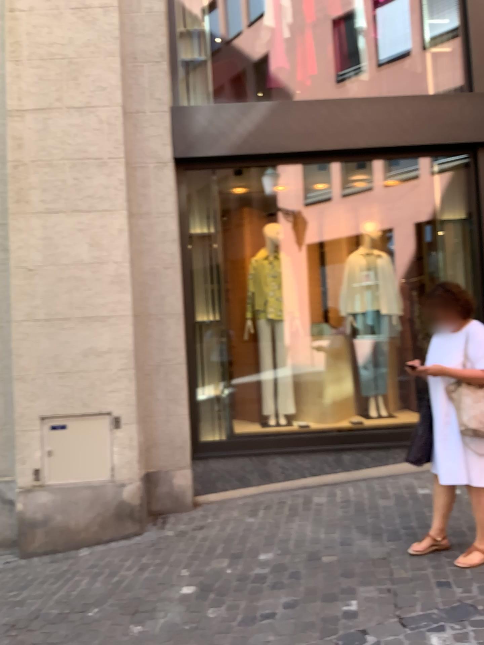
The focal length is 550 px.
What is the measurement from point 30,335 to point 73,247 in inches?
30.8

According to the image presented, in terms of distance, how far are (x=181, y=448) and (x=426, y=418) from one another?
2.18m

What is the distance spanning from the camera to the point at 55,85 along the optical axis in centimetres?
450

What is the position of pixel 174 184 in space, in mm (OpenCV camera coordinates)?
(-588, -1164, 4645)

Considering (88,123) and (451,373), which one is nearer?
(451,373)

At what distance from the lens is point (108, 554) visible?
12.9 feet

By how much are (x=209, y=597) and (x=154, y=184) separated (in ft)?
10.4

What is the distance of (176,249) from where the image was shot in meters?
4.63

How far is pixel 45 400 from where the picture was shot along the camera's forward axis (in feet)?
14.2

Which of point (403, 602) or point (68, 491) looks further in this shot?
point (68, 491)

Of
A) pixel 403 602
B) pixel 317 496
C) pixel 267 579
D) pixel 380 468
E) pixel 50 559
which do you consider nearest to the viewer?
pixel 403 602

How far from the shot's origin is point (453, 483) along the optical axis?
9.59 feet

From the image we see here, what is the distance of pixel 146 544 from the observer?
3.98m

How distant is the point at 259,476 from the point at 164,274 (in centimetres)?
193

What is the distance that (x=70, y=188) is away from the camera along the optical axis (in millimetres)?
4438

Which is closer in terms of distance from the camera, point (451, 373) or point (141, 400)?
point (451, 373)

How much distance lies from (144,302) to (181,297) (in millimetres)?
320

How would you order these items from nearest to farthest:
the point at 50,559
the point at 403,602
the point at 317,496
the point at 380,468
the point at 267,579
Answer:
the point at 403,602, the point at 267,579, the point at 50,559, the point at 317,496, the point at 380,468

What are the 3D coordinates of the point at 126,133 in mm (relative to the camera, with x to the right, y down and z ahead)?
(-974, -1559, 4543)

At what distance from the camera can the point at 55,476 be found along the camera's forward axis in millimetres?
4297

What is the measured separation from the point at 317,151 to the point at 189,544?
339cm

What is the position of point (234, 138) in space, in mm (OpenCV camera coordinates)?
(-74, -1575, 4719)

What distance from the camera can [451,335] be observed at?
3.03 metres
